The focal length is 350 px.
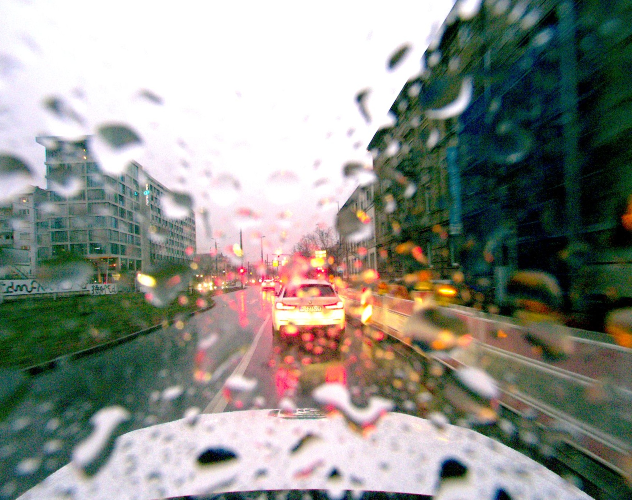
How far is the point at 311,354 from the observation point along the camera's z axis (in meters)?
7.64

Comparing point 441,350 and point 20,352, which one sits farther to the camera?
point 20,352

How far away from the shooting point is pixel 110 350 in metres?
7.48

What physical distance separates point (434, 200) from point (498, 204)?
12.3 meters

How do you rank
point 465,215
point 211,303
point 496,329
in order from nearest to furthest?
point 496,329 → point 465,215 → point 211,303

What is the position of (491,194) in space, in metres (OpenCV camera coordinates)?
(5.45, -1.66, 11.61)

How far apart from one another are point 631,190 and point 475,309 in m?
1.87

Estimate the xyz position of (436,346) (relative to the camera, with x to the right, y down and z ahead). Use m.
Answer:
(2.00, 1.61, 5.95)

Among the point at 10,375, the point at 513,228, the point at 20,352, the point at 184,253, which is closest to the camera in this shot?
the point at 10,375

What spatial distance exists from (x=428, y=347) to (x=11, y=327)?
54.1 feet

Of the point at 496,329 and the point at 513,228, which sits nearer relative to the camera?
the point at 496,329

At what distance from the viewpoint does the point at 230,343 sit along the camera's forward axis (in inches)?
304

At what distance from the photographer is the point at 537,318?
136 inches

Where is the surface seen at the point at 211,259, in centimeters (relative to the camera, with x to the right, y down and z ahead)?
(-1437, 133, 4682)

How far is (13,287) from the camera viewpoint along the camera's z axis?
44014 mm

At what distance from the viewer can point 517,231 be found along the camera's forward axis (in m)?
11.5

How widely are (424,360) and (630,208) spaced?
3419 millimetres

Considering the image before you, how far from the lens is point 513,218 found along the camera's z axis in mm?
9871

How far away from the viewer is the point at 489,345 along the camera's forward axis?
13.5 feet

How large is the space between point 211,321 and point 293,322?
5807 millimetres

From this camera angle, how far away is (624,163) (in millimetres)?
3503

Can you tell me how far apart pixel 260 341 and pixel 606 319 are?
641 cm
